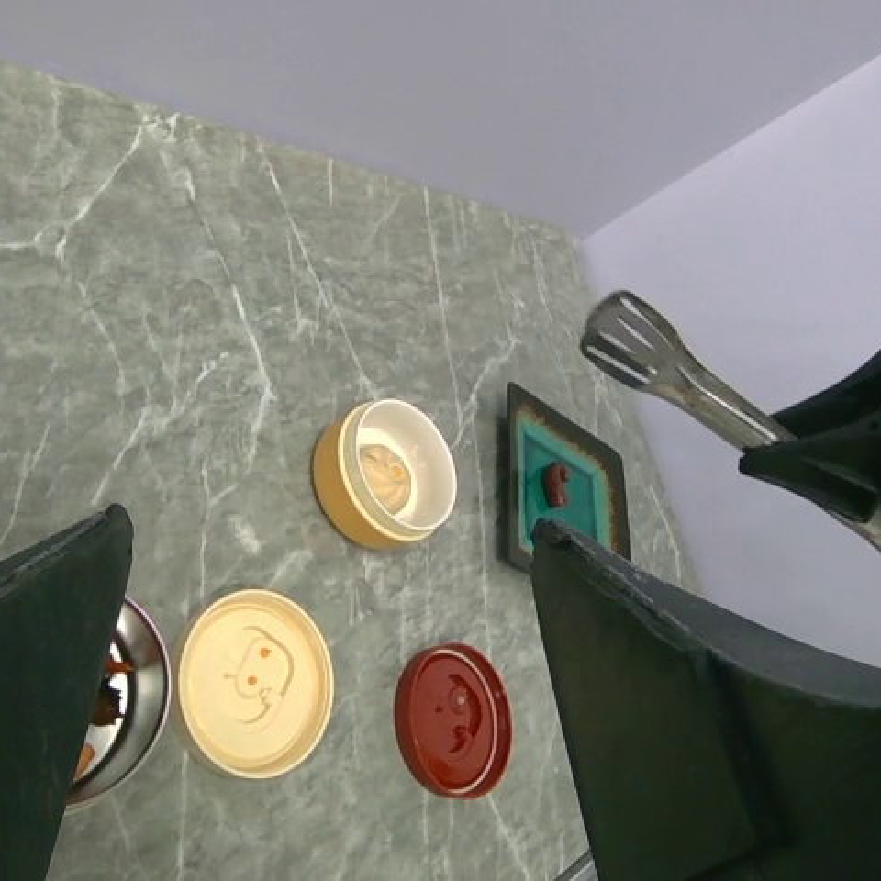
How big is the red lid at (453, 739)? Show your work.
Real span ≈ 11.4 cm
Endpoints: (453, 643), (453, 795)
Span in the image = 795 − 643 = 152 px
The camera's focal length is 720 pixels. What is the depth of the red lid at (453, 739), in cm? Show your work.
Depth = focal length × real span / span in the image = 720 × 11.4 / 152 = 54.0 cm
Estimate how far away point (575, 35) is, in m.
0.674
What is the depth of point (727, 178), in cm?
95.4
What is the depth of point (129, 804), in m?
0.403
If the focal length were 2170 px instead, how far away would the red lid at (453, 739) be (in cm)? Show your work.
Depth = focal length × real span / span in the image = 2170 × 11.4 / 152 = 162.8 cm
